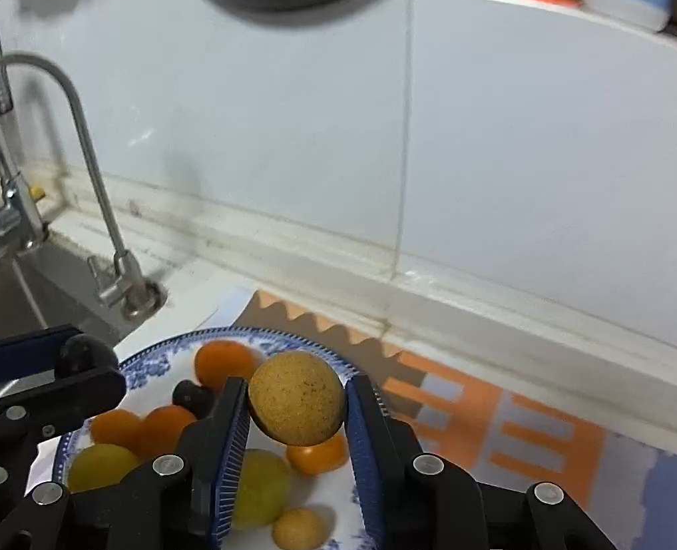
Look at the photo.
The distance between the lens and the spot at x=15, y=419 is 9.6 cm.
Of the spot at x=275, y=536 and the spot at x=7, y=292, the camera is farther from the spot at x=7, y=292.
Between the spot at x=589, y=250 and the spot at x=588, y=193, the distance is 3.9 cm.
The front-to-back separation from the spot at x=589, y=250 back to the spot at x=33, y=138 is 28.2 cm.
